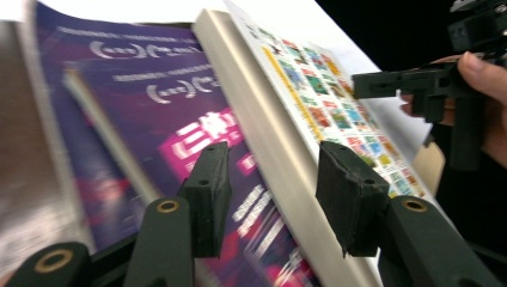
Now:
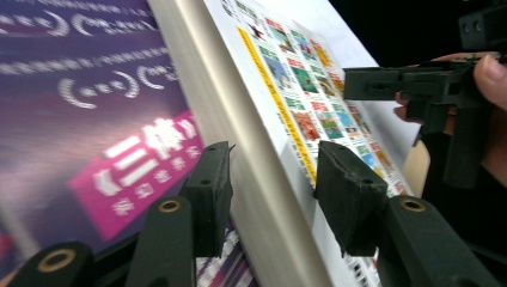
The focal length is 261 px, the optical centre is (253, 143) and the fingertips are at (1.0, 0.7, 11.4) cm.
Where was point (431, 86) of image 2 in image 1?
[424, 82]
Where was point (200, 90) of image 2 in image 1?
[237, 92]
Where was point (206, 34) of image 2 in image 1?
[240, 51]
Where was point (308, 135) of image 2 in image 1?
[320, 122]
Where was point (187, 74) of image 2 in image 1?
[227, 81]
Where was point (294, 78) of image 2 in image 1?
[307, 83]
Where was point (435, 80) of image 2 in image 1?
[427, 77]
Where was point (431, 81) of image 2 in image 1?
[424, 78]
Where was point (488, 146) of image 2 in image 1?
[486, 133]
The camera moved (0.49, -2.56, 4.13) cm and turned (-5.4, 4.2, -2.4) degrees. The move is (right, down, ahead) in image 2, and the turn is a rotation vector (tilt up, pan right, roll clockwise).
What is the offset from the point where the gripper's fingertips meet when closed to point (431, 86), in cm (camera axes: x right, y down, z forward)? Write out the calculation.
In image 1: (424, 82)
Lens distortion: small
With the camera's turn undone = (424, 82) rotated by (5.4, -4.2, 2.4) degrees = (404, 66)
Disparity in x = 404 - 431 = -27 px
Pixels from centre = 404 - 253 = 151 px
Depth = (focal length * move right - pixels from centre * move ahead) / disparity = (261 * 0.49 - 151 * 4.13) / (-27) = (127.89 - 623.63) / (-27) = -495.74 / (-27) = 18.4 cm
Right of the camera ≈ 12.7 cm
Down from the camera ≈ -4.1 cm
Offset = (right, down, depth) - fingertips = (12.7, -4.1, 18.4) - (1.0, 0.7, 11.4) = (11.7, -4.8, 7.0) cm
If I closed now, would that point be between the fingertips? no
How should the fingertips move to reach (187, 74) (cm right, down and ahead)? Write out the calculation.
In image 1: (227, 81)
Lens distortion: small
With the camera's turn undone = (227, 81) rotated by (5.4, -4.2, 2.4) degrees = (210, 52)
Disparity in x = 210 - 187 = 23 px
Pixels from centre = 210 - 253 = -43 px
Depth = (focal length * move right - pixels from centre * move ahead) / disparity = (261 * 0.49 - (-43) * 4.13) / 23 = (127.89 - (-177.59)) / 23 = 305.48 / 23 = 13.3 cm
Right of the camera = (x - centre x) * depth / focal length = (187 - 253) * 13.3 / 261 = -3.4 cm
Down from the camera = (y - centre y) * depth / focal length = (74 - 143) * 13.3 / 261 = -3.5 cm
Offset = (right, down, depth) - fingertips = (-3.4, -3.5, 13.3) - (1.0, 0.7, 11.4) = (-4.4, -4.2, 1.9) cm
If I closed now, would that point be between the fingertips? no
